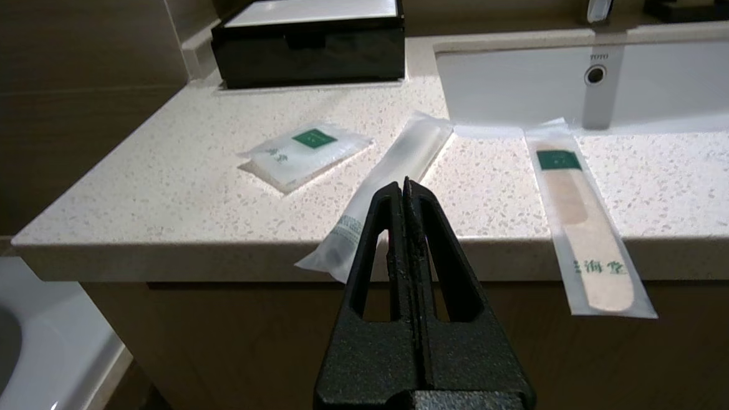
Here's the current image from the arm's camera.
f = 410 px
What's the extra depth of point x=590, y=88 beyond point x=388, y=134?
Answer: 9.6 inches
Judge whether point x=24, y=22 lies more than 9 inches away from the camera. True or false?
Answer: true
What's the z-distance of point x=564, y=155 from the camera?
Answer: 12.2 inches
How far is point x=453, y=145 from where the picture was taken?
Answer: 13.5 inches
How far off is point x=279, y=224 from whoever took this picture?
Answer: 10.8 inches
